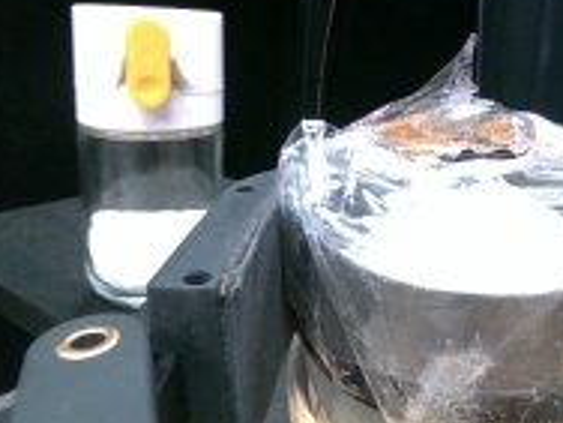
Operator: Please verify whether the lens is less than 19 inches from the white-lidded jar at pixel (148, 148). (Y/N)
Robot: Y
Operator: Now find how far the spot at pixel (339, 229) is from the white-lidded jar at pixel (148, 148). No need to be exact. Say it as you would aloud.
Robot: nine inches
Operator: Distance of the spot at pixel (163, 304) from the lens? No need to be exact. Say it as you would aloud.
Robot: three inches
